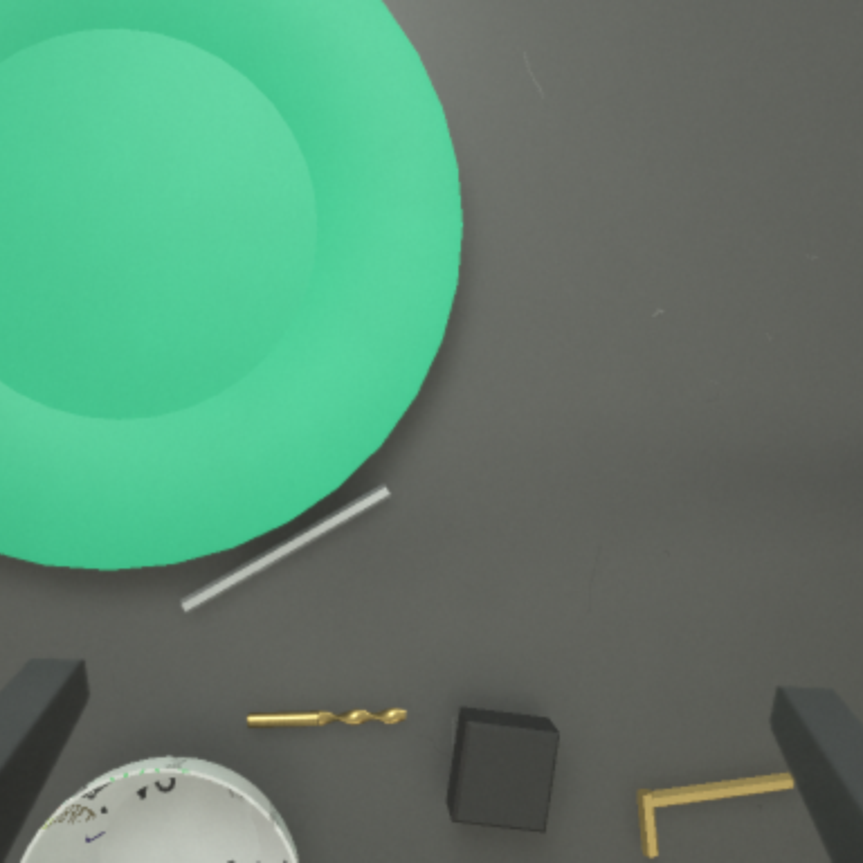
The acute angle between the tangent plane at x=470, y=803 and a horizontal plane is 2 deg.
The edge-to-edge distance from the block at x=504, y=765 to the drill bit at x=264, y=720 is 1.9 cm.
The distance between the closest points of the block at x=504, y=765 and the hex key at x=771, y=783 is 3.7 cm.
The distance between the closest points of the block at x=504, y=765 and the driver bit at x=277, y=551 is 8.0 cm.
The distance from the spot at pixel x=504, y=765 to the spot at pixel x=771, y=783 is 10.6 cm.
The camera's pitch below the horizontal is 84 deg.
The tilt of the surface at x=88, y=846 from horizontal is 49 deg.
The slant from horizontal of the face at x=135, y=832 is 0 deg.
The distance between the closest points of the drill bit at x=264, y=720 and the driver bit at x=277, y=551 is 4.2 cm.
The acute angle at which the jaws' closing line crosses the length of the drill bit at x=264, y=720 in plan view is 2 deg.
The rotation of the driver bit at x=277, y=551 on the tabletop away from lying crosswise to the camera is 30 deg.
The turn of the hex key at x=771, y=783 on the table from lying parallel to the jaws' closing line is 7 deg.
